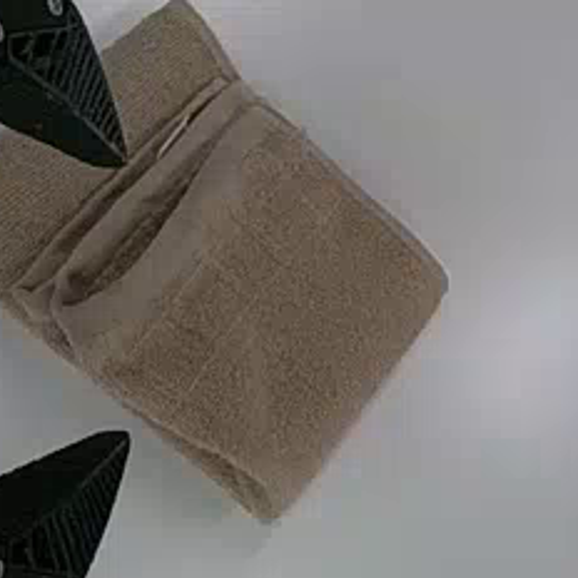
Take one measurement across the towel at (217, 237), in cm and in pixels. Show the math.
Physical span ~ 16.8 cm
Edge pixels: (82, 373), (313, 142)
Apparent span = sqrt((313 - 82)**2 + (373 - 142)**2) = 327 px
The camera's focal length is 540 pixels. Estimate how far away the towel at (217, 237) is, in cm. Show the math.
Distance = focal length * physical span / apparent span = 540 * 16.8 / 327 = 27.7 cm
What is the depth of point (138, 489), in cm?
27.6
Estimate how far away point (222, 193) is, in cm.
27.9
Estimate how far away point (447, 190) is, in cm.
36.8
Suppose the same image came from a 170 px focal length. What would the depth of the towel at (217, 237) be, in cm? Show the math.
Distance = focal length * physical span / apparent span = 170 * 16.8 / 327 = 8.7 cm
